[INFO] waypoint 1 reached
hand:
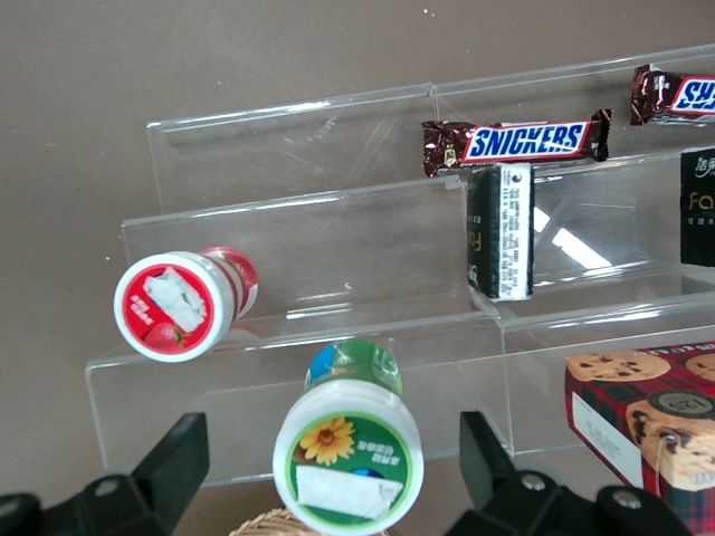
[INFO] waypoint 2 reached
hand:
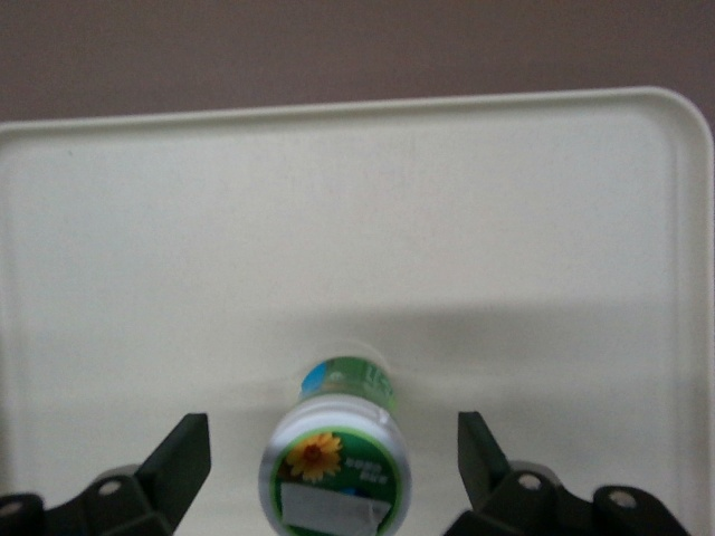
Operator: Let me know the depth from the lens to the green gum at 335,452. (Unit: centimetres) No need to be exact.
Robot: Looks like 15 centimeters.
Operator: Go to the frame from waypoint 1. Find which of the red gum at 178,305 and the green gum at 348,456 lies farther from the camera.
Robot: The red gum, by depth.
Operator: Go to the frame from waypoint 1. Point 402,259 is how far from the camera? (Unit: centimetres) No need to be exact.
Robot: Depth: 37 centimeters.
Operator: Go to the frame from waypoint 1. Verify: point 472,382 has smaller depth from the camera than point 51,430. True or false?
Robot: True.
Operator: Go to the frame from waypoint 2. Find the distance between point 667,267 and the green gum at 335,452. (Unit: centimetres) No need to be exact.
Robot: ~20 centimeters
